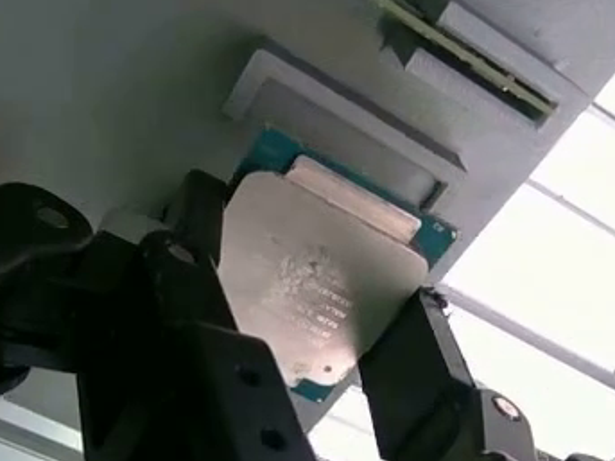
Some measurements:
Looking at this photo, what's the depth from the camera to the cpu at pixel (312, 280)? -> 14.2 cm
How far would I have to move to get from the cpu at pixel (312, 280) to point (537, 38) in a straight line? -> 7.7 cm
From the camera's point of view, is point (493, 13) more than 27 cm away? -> no
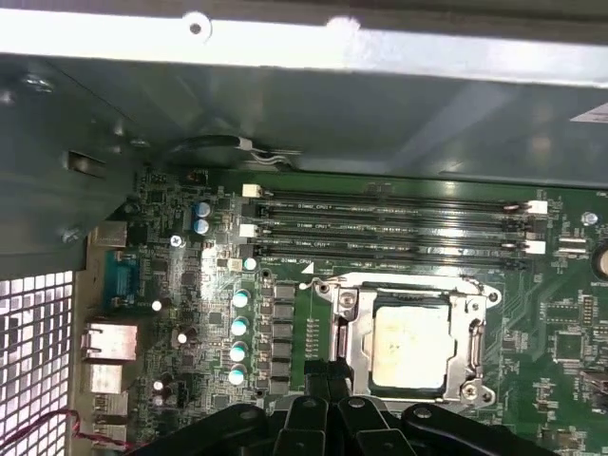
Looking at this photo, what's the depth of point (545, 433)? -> 21.1 cm
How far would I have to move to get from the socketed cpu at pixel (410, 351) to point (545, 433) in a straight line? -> 9.5 cm
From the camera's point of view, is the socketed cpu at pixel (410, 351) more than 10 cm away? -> yes
